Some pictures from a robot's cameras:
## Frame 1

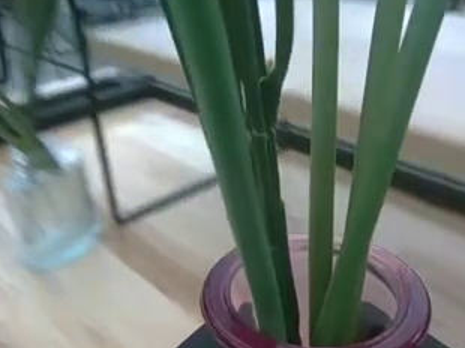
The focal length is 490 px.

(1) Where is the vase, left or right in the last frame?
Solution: left
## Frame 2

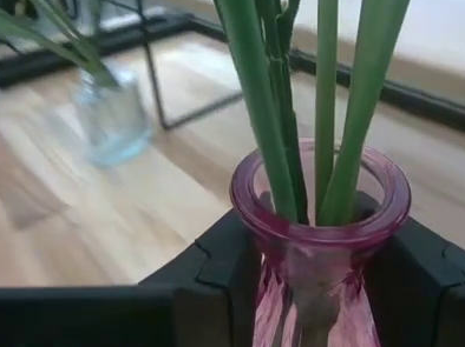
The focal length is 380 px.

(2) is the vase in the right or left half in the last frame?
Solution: left
